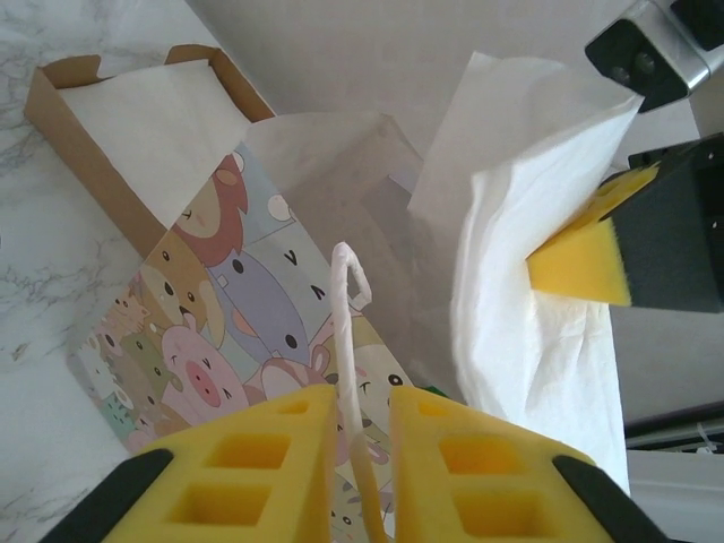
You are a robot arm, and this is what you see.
**Question:** In the gripper frame, where vertically is the brown cardboard box near (68, 113) compared with the gripper's line of pointing in millimeters?
**Answer:** Up: 9 mm.

**Question:** The gripper needs to line up with the brown cardboard box near (68, 113); what side-to-side move does that take?
A. right: 239 mm B. left: 239 mm
**Answer:** B

**Question:** Estimate the distance between the camera and the brown cardboard box near (68, 113).
A. 349 mm B. 92 mm C. 180 mm
**Answer:** A

